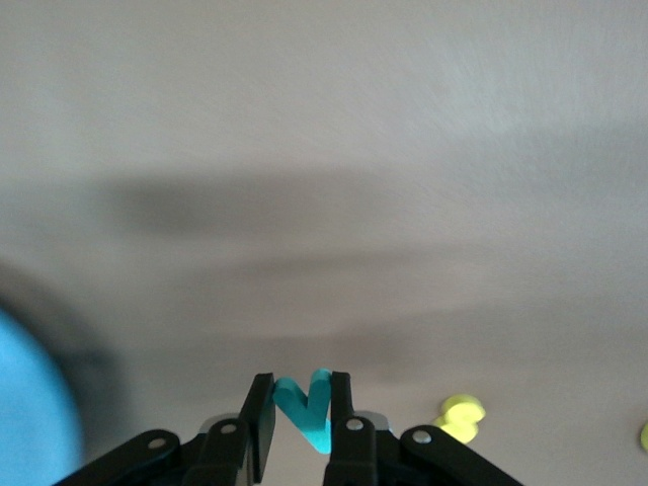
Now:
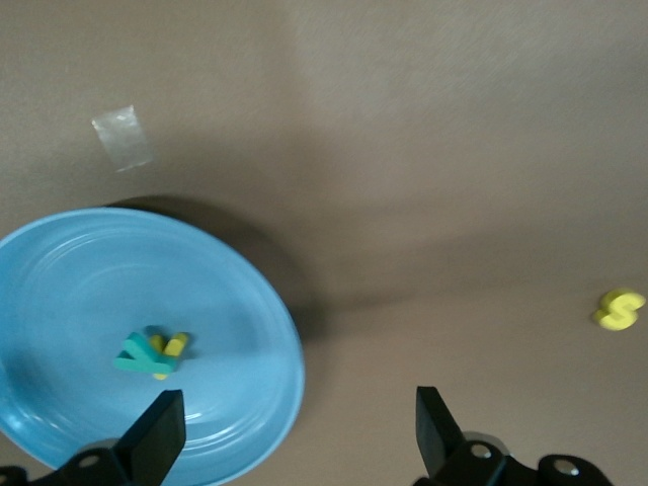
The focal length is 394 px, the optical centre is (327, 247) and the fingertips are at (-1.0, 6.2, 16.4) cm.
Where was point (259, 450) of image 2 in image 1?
out of view
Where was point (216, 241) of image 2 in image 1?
out of view
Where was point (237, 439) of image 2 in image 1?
out of view
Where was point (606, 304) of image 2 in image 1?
[445, 411]
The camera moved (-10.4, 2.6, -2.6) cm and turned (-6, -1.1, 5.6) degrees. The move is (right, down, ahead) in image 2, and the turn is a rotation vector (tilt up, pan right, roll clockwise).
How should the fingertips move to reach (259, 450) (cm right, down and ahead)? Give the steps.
Same point in image 1: out of view, so can't triangulate
Depth by eye ≈ 25.2 cm
Right of the camera = (x - centre x) * depth / focal length = (259 - 327) * 25.2 / 394 = -4.3 cm
Down from the camera = (y - centre y) * depth / focal length = (450 - 247) * 25.2 / 394 = 13.0 cm
Offset = (right, down, depth) - fingertips = (-4.3, 13.0, 25.2) - (-1.0, 6.2, 16.4) = (-3.3, 6.8, 8.8) cm
Between the fingers? no
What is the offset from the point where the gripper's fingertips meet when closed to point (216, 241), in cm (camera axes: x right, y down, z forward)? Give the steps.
Same point in image 1: out of view, so can't triangulate
Depth by eye ≈ 20.3 cm
Right of the camera = (x - centre x) * depth / focal length = (216 - 327) * 20.3 / 394 = -5.7 cm
Down from the camera = (y - centre y) * depth / focal length = (241 - 247) * 20.3 / 394 = -0.3 cm
Offset = (right, down, depth) - fingertips = (-5.7, -0.3, 20.3) - (-1.0, 6.2, 16.4) = (-4.7, -6.5, 3.9) cm
Between the fingers? no
